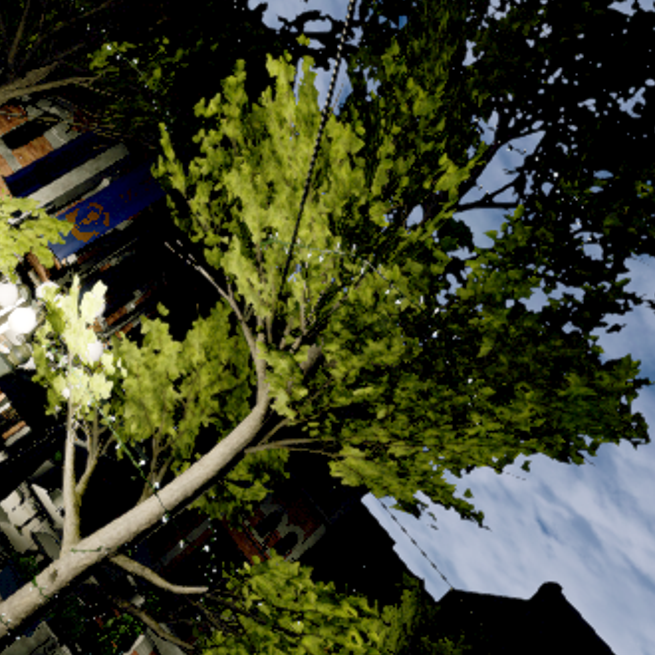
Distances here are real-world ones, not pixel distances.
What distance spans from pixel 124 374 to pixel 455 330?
9.51ft

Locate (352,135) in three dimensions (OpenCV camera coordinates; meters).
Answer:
(0.19, -1.54, 4.99)

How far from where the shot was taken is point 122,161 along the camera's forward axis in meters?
11.0

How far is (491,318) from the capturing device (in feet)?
18.1

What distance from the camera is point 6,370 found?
5.85m

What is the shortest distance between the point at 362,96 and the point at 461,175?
1930mm

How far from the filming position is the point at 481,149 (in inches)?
176

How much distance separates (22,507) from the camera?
16.2 metres

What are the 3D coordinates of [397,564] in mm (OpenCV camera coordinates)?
(2822, 9734, 27987)

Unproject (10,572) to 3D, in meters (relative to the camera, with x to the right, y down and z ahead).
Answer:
(-4.19, 3.20, 8.36)

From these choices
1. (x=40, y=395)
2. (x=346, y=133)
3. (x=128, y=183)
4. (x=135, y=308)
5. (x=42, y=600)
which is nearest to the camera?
(x=346, y=133)

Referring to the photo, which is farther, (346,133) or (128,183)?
(128,183)

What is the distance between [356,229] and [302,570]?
8.80 ft

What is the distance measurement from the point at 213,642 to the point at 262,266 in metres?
3.51

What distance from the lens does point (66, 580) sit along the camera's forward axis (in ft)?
18.4

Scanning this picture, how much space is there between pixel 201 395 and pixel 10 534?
9406 mm

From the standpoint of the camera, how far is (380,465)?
5954 mm

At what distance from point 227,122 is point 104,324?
10.3m

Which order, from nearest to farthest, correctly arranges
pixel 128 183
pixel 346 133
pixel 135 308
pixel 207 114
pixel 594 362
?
1. pixel 346 133
2. pixel 594 362
3. pixel 207 114
4. pixel 128 183
5. pixel 135 308

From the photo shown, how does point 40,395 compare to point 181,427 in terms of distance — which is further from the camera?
point 40,395

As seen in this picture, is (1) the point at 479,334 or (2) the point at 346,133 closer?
(2) the point at 346,133

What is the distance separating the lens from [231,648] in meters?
5.37

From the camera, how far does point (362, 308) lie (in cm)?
457
